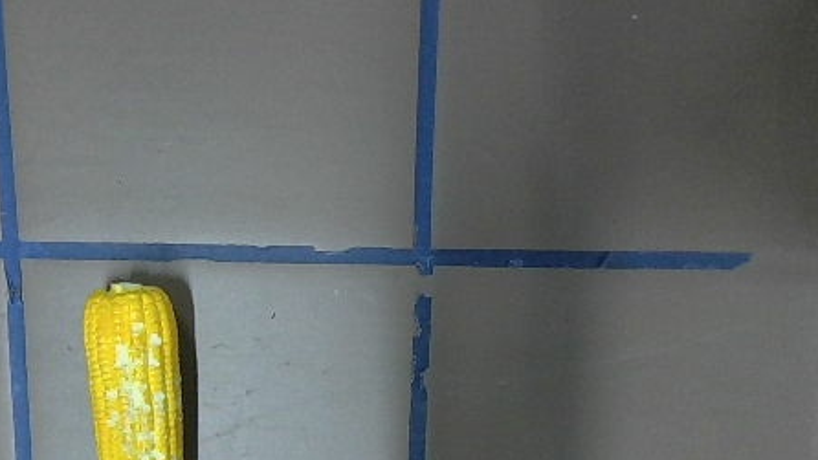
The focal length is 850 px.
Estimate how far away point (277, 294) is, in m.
0.492
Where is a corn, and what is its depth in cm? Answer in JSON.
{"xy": [129, 325], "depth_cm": 45.2}
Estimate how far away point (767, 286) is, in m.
0.483
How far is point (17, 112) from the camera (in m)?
0.475
